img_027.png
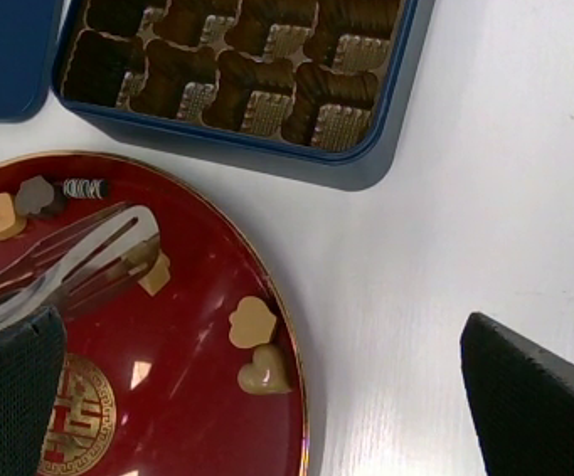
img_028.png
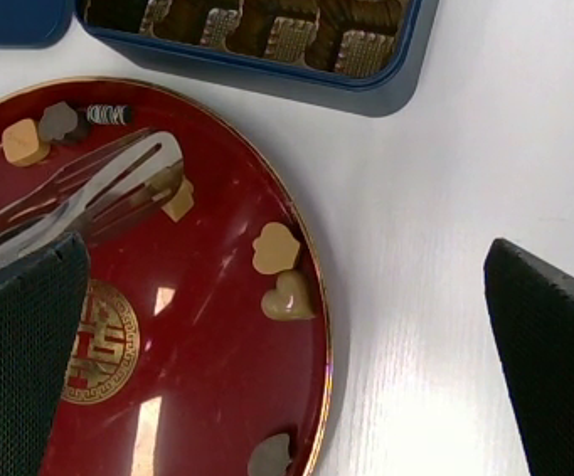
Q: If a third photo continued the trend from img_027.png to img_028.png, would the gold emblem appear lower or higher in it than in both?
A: higher
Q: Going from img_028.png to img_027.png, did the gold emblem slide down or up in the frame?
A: down
